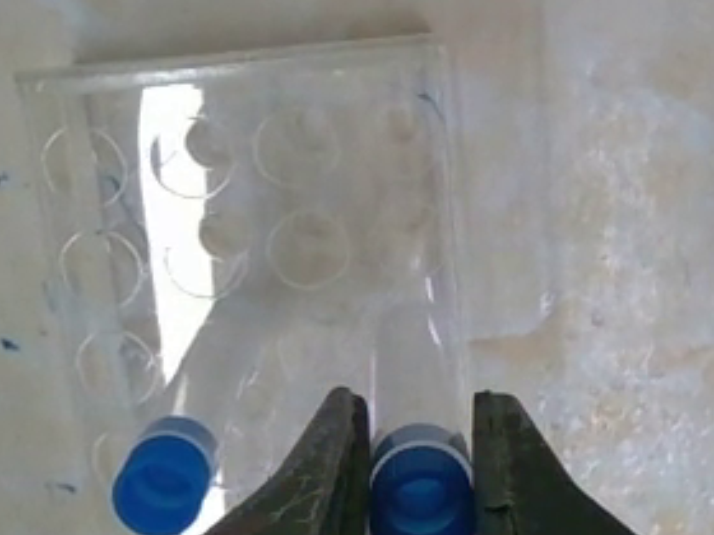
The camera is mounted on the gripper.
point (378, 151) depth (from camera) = 9 in
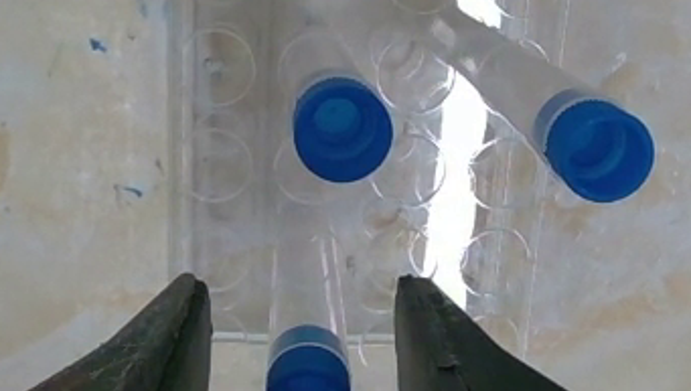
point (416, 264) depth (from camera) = 8 in
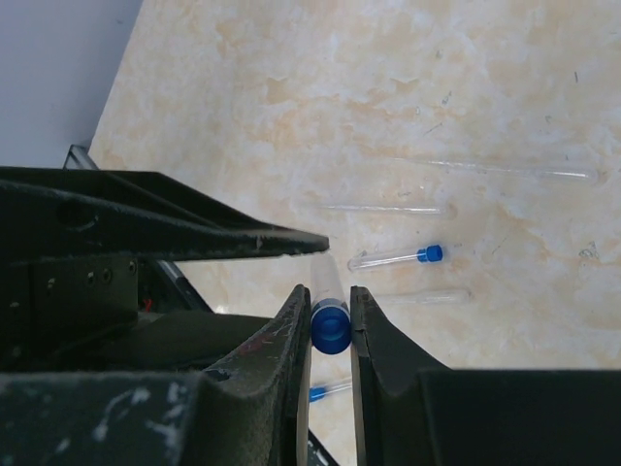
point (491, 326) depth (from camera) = 11 in
